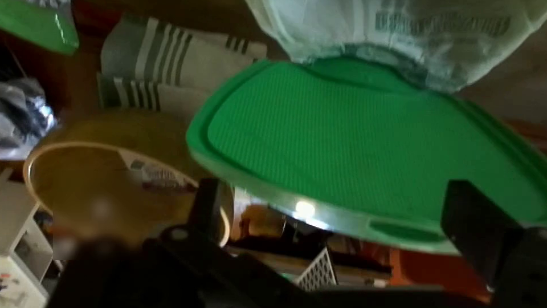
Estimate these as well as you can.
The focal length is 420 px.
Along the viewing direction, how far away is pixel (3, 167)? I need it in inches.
108.2 inches, roughly.

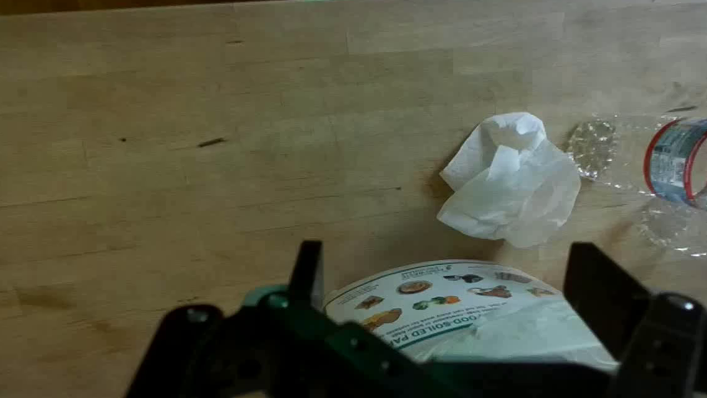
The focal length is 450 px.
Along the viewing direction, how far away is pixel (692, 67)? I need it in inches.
16.7 inches, roughly.

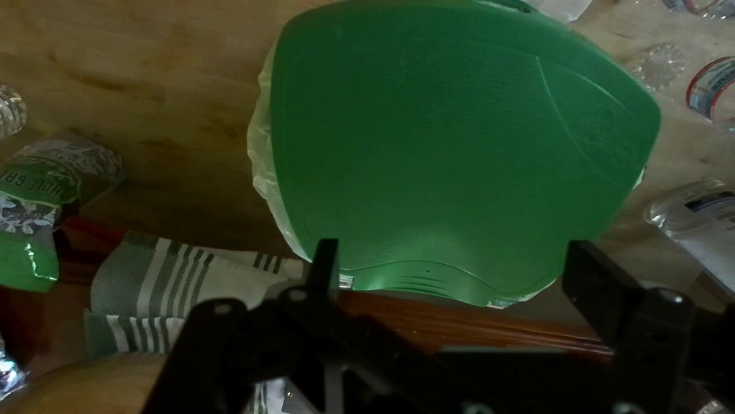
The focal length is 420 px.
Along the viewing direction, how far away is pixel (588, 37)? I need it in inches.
18.4 inches, roughly.

